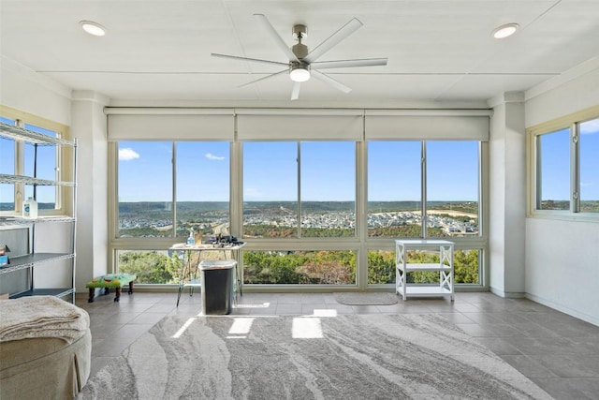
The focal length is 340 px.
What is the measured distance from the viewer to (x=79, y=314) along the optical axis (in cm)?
223

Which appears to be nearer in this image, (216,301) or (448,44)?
(448,44)

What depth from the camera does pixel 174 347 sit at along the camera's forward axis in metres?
2.95

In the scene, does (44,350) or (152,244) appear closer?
(44,350)

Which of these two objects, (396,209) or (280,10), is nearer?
(280,10)

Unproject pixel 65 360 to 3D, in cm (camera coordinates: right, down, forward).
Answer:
(-142, 97, 206)

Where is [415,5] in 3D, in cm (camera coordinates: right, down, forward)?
(85, -144, 250)

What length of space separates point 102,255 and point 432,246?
4498 mm

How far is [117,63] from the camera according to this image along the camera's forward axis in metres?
3.51

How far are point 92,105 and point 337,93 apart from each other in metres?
3.21

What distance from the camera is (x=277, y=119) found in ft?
15.5

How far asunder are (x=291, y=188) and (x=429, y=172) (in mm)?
2006

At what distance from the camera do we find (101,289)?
4551mm

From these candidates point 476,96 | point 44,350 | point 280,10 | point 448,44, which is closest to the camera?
point 44,350

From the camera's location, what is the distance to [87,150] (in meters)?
4.43

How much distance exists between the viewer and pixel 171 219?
16.0 ft

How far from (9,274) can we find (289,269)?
126 inches

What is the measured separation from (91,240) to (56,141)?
4.65 feet

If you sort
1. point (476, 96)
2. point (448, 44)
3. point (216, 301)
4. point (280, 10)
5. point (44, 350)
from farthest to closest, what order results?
point (476, 96), point (216, 301), point (448, 44), point (280, 10), point (44, 350)

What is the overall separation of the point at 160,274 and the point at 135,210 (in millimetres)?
985

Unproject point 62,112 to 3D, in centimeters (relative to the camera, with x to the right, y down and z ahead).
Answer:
(-299, -110, 427)

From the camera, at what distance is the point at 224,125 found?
472cm

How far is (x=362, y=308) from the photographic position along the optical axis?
4.05 m
